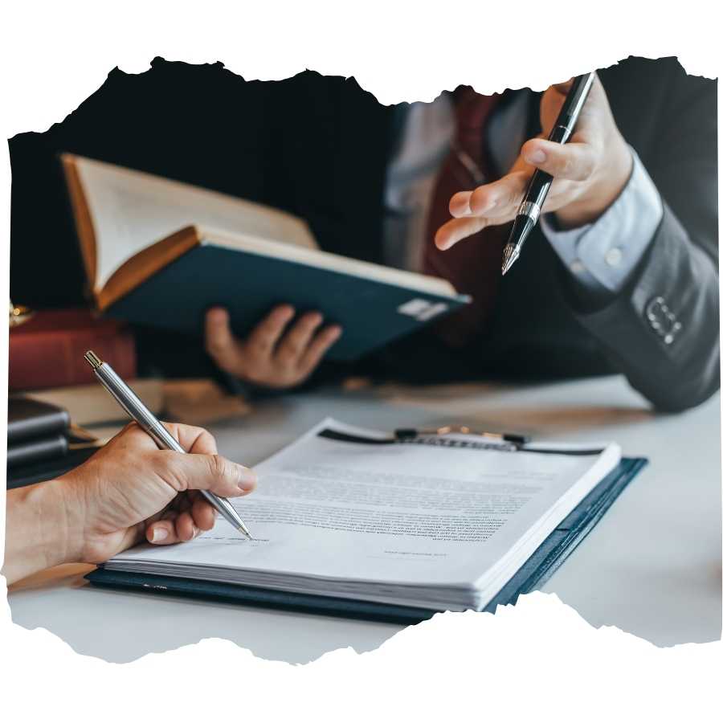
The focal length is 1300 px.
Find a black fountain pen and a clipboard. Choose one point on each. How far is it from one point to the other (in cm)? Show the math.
Black fountain pen: pixel (544, 177), depth ≈ 71.4 cm
Clipboard: pixel (386, 611), depth ≈ 64.3 cm
Offset across the image ≈ 24.1 cm
Depth offset = 71.4 − 64.3 = 7.1 cm
Distance = √(offset across the image² + depth offset²) = √(24.1² + 7.1²) = 25.1 cm
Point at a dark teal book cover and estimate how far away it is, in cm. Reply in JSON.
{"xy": [279, 286], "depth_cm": 97.5}
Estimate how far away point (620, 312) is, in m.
0.984
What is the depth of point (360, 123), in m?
1.225
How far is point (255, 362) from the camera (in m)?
1.124
